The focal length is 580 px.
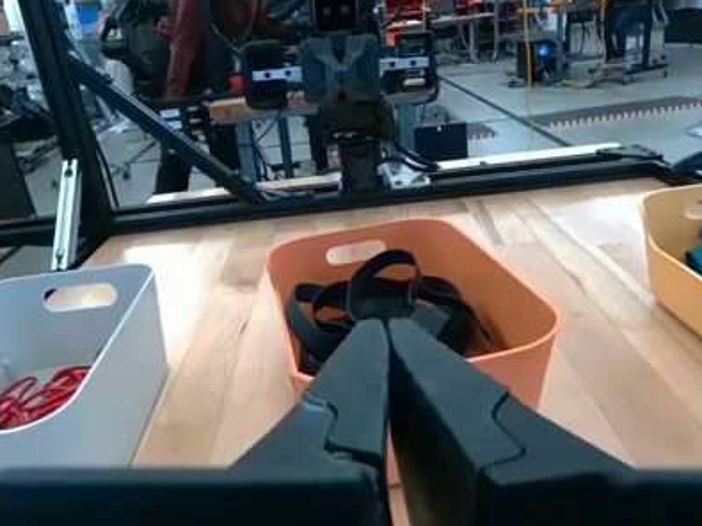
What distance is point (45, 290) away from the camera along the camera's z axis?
1.424 ft

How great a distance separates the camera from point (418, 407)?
0.08 meters

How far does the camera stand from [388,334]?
9.7 centimetres

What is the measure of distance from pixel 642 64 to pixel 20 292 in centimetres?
622.4

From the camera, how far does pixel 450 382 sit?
0.259 ft

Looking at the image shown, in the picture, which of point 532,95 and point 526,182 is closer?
point 526,182

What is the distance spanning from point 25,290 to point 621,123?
4.70 meters

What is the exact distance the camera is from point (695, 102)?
14.983 feet

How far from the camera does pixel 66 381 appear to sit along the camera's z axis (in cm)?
41.9

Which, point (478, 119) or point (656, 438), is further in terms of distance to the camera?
point (478, 119)

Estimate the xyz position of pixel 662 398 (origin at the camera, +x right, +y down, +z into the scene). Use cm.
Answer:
(18.7, 8.2, 35.8)

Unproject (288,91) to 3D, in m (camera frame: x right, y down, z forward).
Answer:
(-0.063, -0.173, 0.579)

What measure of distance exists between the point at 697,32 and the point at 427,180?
5807 millimetres

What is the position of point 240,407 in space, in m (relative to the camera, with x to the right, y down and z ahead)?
(-0.075, 0.098, 0.390)

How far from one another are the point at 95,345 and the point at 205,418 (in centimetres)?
12.8

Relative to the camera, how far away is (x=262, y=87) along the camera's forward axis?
55.9 cm

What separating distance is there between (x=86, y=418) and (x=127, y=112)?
0.53 m

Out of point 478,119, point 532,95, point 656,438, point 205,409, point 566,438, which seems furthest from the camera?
point 532,95

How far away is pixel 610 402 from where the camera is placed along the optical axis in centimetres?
36.1

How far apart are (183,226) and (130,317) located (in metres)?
0.42

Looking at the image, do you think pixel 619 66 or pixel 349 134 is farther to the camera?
pixel 619 66

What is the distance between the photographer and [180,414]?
0.39 meters

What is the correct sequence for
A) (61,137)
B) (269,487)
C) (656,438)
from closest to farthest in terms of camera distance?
(269,487) < (656,438) < (61,137)
